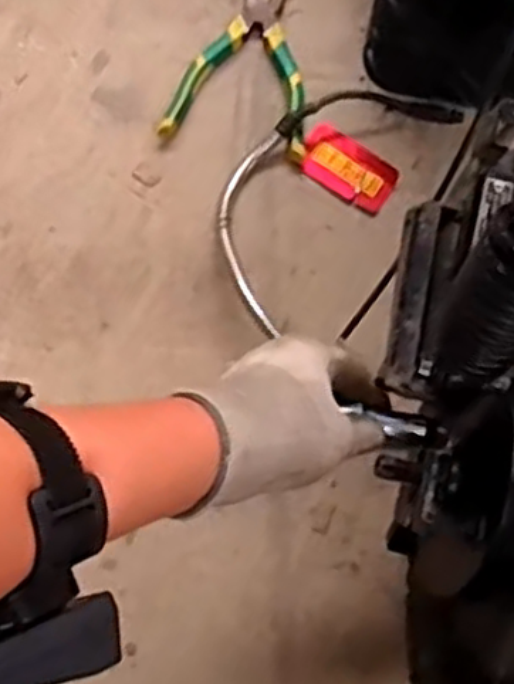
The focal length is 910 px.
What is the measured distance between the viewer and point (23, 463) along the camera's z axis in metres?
0.315

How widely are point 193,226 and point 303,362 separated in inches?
14.91

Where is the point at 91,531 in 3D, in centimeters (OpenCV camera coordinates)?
(-6.2, 7.1, 33.8)

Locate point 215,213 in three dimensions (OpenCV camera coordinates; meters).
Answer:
(-0.038, -0.113, 0.813)

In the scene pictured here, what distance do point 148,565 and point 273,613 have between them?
4.14 inches

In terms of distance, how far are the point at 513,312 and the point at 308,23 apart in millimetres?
555

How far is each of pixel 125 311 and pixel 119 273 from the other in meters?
0.037

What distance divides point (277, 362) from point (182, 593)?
0.326 metres

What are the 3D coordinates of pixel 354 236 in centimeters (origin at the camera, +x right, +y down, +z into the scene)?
(8.4, -9.2, 81.2)

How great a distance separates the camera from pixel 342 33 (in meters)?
0.892

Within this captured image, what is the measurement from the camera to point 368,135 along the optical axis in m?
0.845

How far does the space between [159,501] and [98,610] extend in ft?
0.162

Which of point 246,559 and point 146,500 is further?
point 246,559

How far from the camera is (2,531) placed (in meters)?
0.303

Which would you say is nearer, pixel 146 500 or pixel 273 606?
pixel 146 500

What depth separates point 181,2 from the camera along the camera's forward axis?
2.941 ft

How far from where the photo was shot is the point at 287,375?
0.445 m

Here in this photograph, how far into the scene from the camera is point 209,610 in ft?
2.324

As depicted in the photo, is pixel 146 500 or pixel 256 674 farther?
pixel 256 674

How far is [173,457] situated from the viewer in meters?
0.370

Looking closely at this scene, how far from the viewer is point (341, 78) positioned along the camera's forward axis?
34.47 inches
